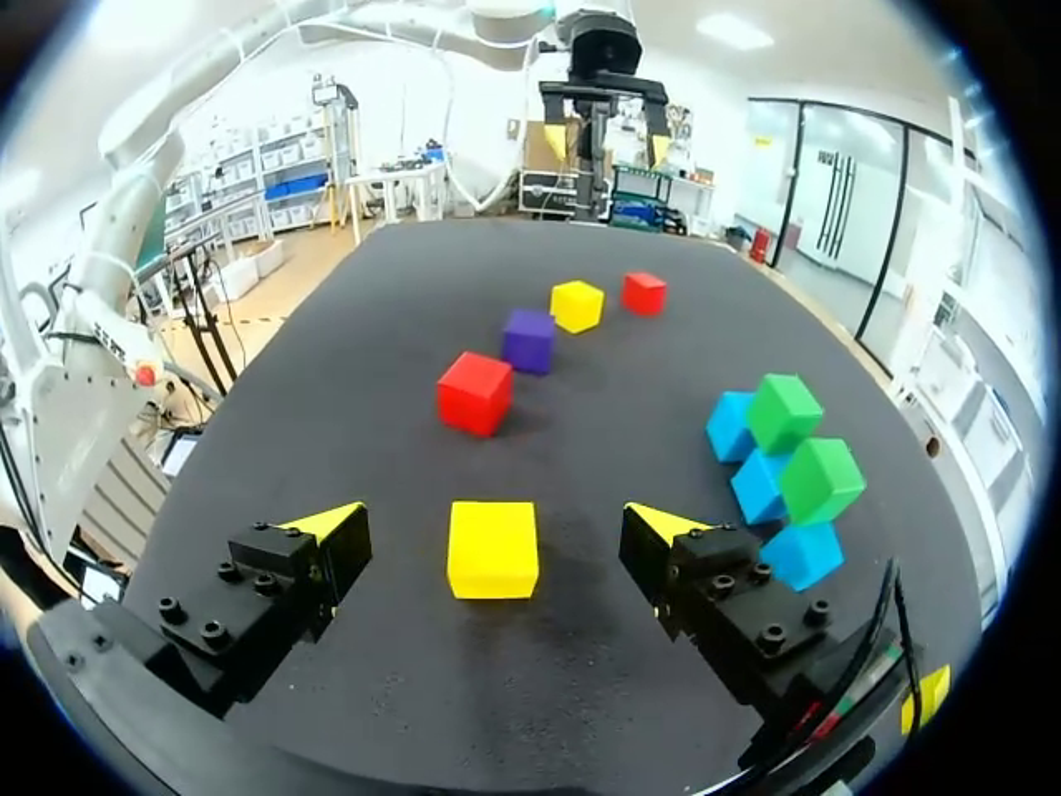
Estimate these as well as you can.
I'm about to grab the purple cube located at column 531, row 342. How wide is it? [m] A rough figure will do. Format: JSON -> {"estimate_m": 0.03}
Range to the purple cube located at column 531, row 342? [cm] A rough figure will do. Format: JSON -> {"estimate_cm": 22}
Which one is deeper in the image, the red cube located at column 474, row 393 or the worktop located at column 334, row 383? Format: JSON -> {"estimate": "worktop"}
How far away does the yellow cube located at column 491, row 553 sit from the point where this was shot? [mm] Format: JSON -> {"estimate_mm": 107}
